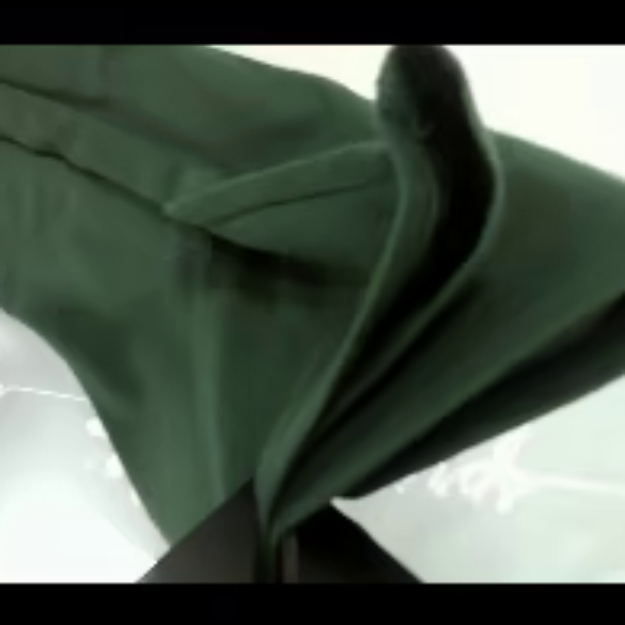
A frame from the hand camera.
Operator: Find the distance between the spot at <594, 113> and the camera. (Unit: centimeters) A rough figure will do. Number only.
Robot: 31
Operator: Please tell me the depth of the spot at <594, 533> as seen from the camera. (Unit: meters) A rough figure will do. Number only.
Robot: 0.34
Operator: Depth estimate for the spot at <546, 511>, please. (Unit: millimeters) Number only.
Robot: 342
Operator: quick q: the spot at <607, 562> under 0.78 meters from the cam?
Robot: Yes.
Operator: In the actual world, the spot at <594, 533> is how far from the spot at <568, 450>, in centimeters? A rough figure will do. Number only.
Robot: 4
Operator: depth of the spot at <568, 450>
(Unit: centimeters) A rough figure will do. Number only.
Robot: 34
